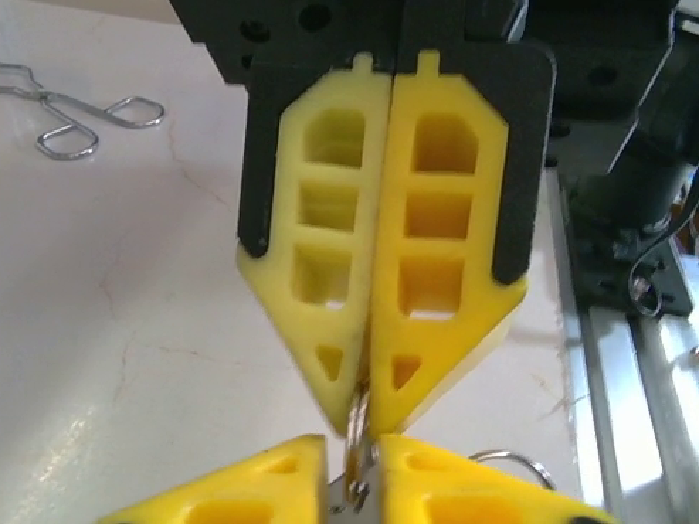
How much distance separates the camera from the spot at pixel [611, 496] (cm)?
24.9 centimeters
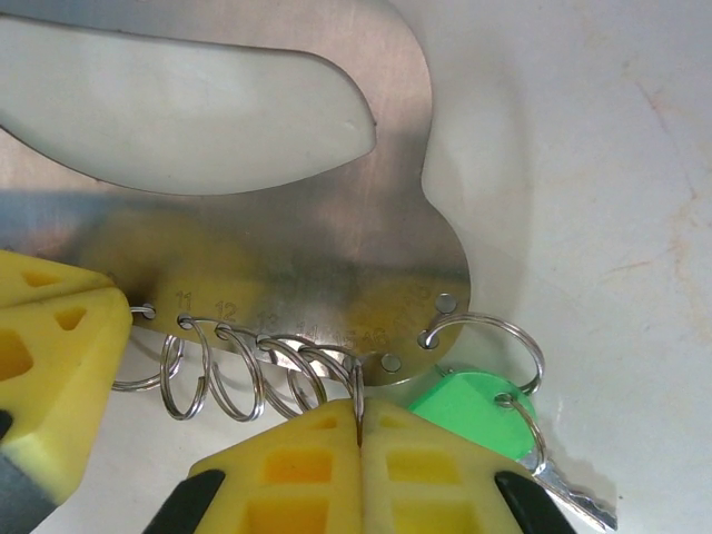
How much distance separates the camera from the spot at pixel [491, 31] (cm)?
7.5 centimeters
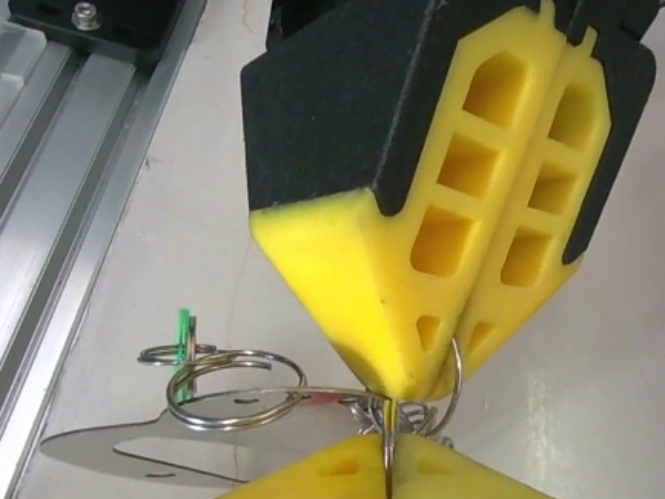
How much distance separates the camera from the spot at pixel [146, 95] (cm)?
29.3 centimeters
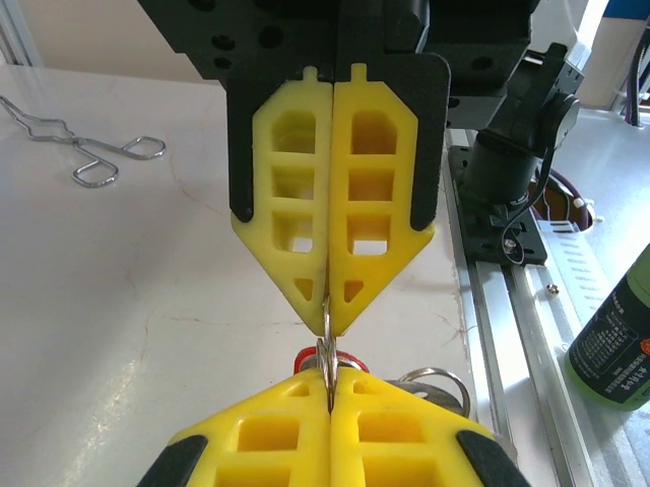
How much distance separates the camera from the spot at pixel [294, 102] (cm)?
9.1 centimeters
